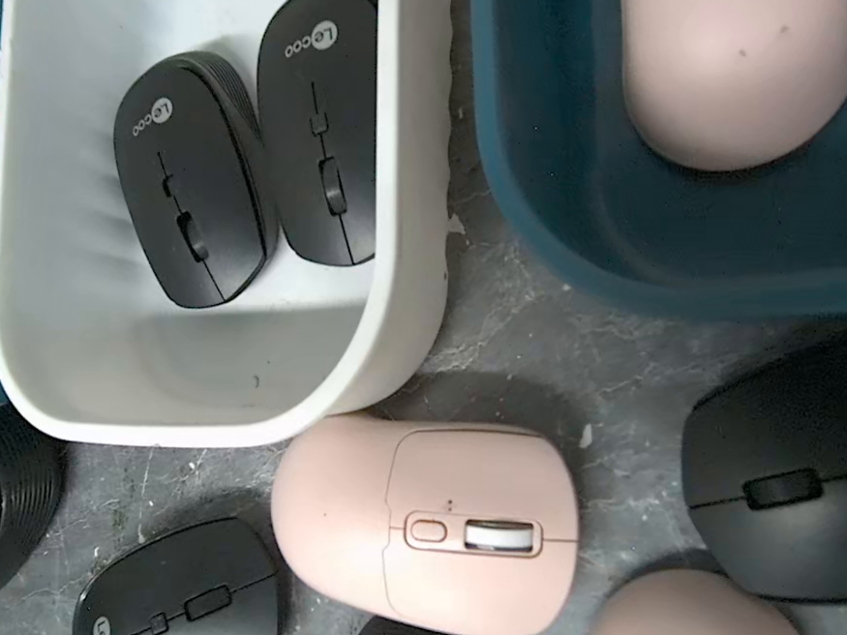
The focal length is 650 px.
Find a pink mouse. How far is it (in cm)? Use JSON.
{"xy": [422, 516], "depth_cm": 18.6}
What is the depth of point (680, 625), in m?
0.168
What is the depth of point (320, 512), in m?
0.201
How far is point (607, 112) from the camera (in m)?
0.202
